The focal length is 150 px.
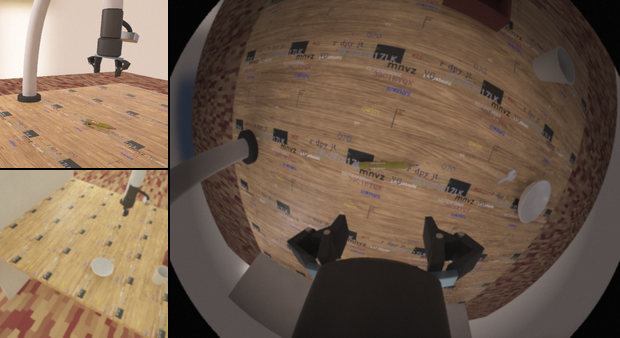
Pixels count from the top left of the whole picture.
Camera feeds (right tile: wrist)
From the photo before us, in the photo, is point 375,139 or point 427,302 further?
point 375,139

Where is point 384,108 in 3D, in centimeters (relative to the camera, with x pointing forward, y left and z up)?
(22.8, 1.6, 9.6)

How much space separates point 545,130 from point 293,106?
53.8 cm

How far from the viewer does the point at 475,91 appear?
20.7cm

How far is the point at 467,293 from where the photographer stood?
0.44m

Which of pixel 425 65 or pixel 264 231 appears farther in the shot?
pixel 264 231

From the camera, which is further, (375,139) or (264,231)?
(264,231)

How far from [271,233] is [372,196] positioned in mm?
432

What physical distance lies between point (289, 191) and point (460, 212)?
392 millimetres

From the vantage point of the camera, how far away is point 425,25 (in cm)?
17.0

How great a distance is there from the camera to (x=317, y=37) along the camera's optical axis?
0.18 meters

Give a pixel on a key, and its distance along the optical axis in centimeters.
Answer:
(509,176), 25.1 centimeters

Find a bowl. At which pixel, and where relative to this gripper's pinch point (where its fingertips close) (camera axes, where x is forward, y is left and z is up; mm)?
(534, 200), offset (152, -367, -35)

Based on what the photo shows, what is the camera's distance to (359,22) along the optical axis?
172 mm

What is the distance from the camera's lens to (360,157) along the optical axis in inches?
10.14

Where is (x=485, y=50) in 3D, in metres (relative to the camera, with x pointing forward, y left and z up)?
(0.176, -0.161, 0.212)

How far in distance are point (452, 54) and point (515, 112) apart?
0.531ft

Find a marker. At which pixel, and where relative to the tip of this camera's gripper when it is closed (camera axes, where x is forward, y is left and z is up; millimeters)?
[383,165], offset (134, 11, 52)

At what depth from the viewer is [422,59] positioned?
0.20 meters

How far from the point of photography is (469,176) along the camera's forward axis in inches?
10.19
